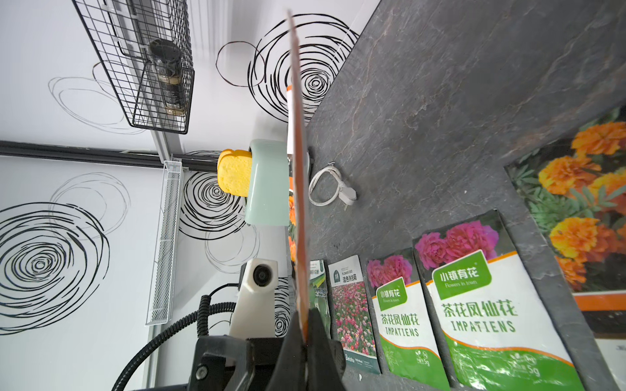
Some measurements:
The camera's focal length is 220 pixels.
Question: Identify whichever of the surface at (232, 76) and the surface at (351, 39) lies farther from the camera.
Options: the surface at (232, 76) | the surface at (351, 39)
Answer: the surface at (232, 76)

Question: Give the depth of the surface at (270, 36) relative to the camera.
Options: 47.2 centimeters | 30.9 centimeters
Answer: 47.2 centimeters

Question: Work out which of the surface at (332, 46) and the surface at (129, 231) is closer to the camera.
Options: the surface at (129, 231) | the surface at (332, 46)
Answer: the surface at (332, 46)

